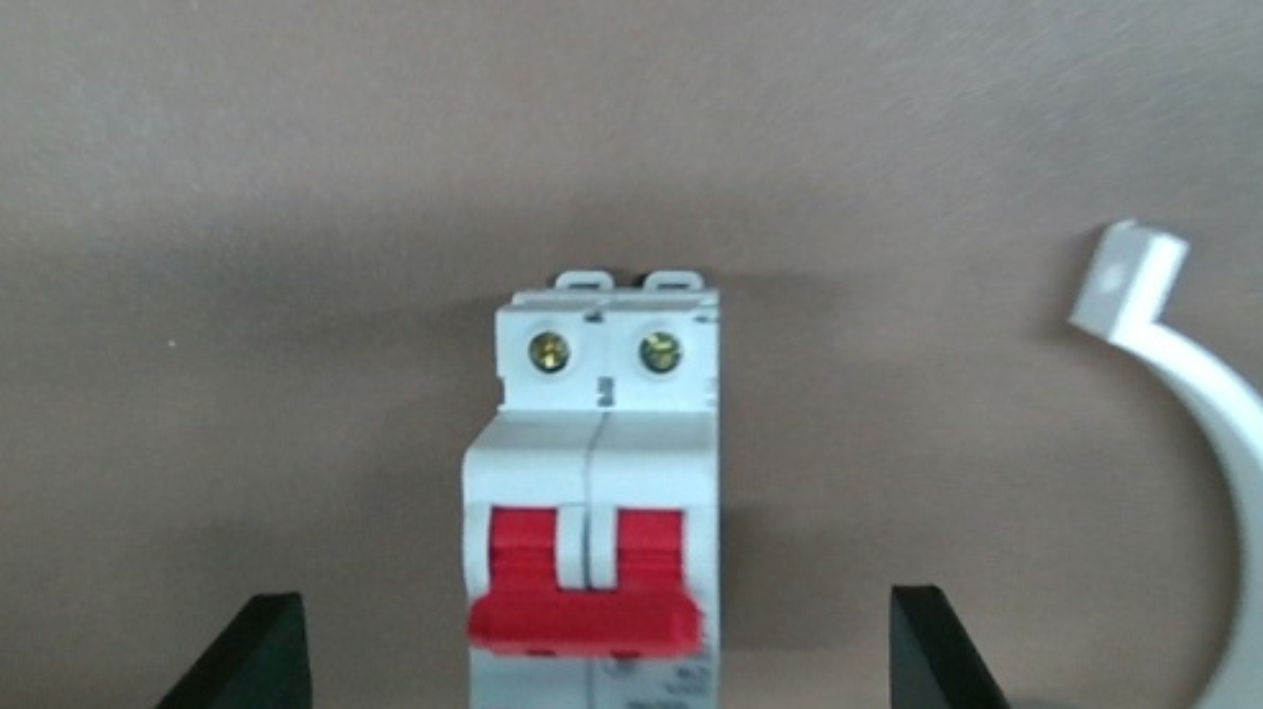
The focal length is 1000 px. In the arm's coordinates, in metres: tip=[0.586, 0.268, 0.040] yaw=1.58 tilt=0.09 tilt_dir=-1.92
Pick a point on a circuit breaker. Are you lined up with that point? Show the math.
Circuit breaker: at (593, 474)
Spot straight below the gripper: (599, 607)
Gap right in the picture ≈ 0.002 m
Gap up in the picture ≈ 0.029 m
Picture right, in the arm's axes = (cos(yaw), sin(yaw)) = (cos(1.58), sin(1.58)) = (-0.009, 1.000)
Picture up, in the arm's axes = (-sin(yaw), cos(yaw)) = (-1.000, -0.009)
Move = gap right × picture right + gap up × picture up = 0.002 × (-0.009, 1.000) + 0.029 × (-1.000, -0.009) = (-0.029, 0.002) m
New position = tip + move = (0.586, 0.268) + (-0.029, 0.002) = (0.557, 0.270) m
Distance to move = √((-0.029)² + 0.002²) = 0.029 m
Lined up (within 0.02 m)? 0.029 ≥ 0.02, so no
